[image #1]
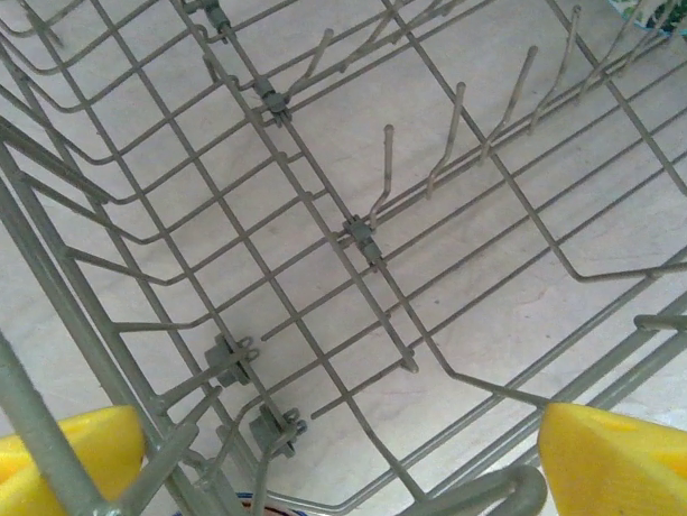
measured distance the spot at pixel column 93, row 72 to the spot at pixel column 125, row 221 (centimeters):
11.4
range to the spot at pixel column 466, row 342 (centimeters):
31.3
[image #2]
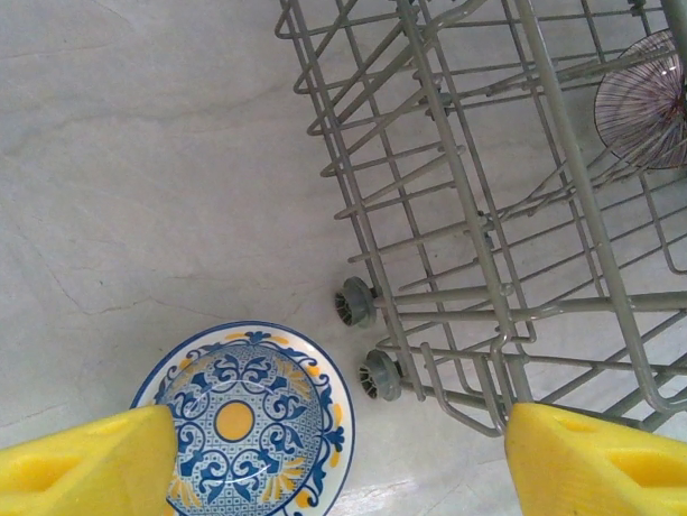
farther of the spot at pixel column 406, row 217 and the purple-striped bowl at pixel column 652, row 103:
purple-striped bowl at pixel column 652, row 103
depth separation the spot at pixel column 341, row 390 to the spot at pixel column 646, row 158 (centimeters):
16.8
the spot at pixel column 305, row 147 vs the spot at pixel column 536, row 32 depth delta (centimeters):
18.5
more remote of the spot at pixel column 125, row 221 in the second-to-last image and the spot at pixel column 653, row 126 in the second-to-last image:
spot at pixel column 653, row 126 in the second-to-last image
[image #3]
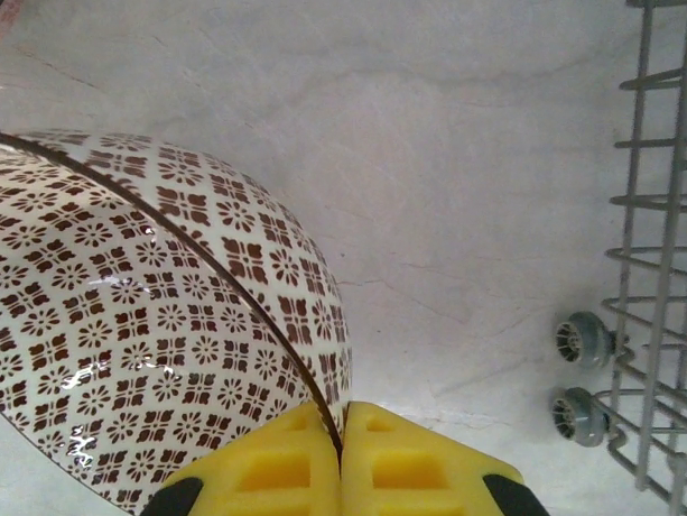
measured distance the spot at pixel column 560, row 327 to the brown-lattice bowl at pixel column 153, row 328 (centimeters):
24.3
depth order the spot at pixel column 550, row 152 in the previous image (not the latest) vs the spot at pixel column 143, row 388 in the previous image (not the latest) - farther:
spot at pixel column 550, row 152 in the previous image (not the latest)
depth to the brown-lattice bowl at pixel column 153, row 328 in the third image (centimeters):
15.0
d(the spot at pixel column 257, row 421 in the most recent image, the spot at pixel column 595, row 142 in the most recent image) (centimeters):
25.3
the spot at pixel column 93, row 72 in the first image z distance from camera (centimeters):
31.2
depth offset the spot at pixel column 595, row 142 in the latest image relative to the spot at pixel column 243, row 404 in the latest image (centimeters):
12.6
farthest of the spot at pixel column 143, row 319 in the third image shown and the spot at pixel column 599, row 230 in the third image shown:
spot at pixel column 599, row 230 in the third image shown
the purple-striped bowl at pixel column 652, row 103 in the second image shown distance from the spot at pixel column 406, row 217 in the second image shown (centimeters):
26.3
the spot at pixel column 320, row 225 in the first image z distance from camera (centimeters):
30.4
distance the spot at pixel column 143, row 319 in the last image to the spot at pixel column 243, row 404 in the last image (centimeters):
4.6
